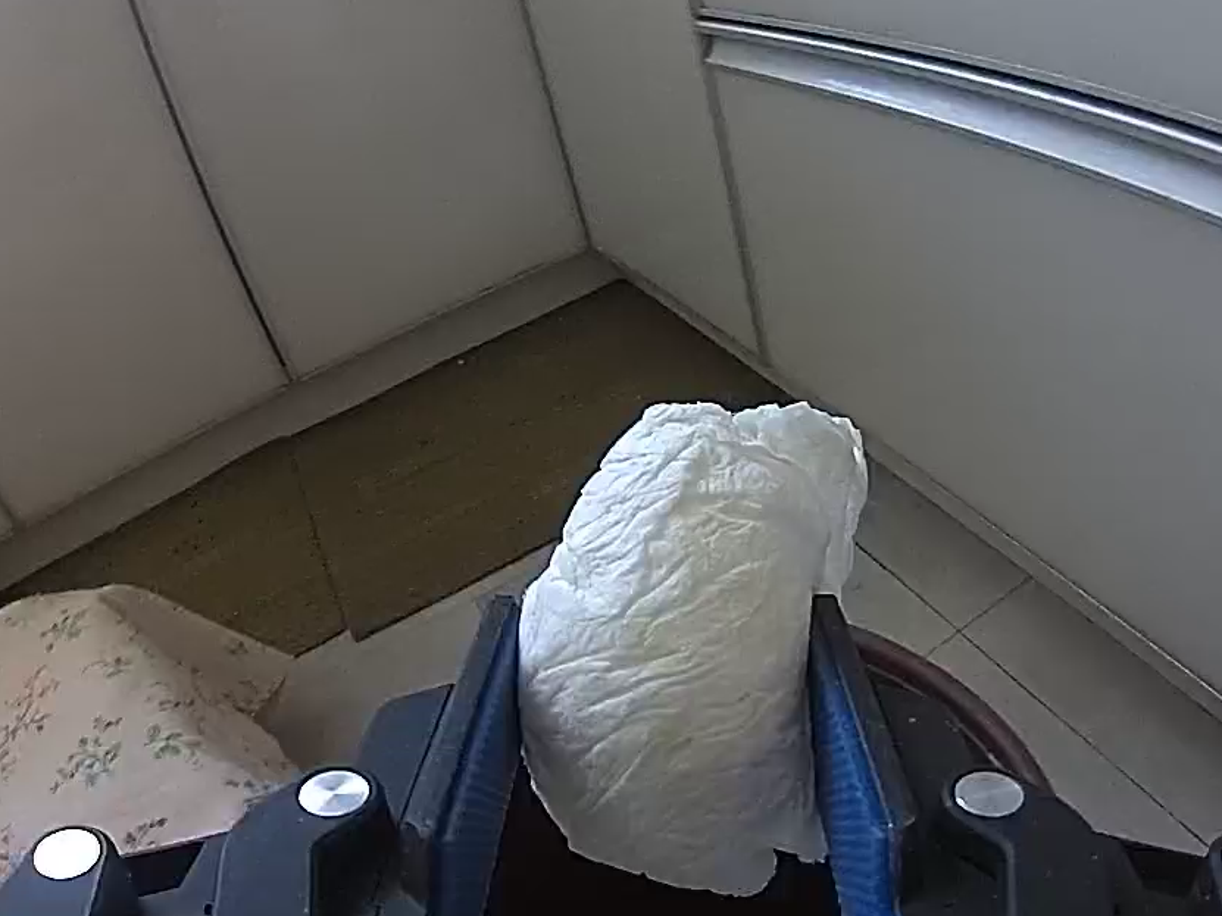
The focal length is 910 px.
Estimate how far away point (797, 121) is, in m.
0.596
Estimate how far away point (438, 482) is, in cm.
93.0
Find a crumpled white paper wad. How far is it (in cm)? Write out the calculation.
Location: (699, 605)
Endpoints: (519, 621), (807, 654)
Size in the image = √((807 - 519)² + (654 - 621)²) = 290 px
True size ≈ 3.4 cm
Distance = focal length × true size / size in the image = 910 × 3.4 / 290 = 10.7 cm
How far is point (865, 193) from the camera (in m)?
0.566
